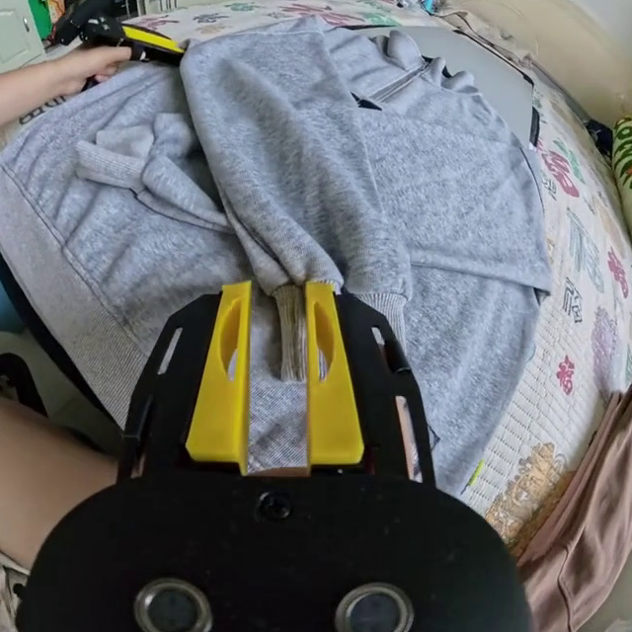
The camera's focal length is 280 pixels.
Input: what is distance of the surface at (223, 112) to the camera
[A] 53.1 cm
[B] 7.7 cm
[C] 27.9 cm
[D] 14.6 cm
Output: [C]
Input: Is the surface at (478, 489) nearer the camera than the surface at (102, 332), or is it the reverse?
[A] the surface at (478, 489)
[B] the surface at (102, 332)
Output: [B]
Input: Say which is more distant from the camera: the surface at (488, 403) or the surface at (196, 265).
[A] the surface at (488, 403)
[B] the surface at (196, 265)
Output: [A]
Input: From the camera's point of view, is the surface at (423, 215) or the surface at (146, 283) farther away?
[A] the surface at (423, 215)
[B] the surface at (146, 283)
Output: [A]
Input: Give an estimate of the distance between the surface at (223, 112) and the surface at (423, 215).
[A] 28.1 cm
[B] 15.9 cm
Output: [A]
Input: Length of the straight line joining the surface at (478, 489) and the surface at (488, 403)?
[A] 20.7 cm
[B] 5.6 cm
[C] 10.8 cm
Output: [C]
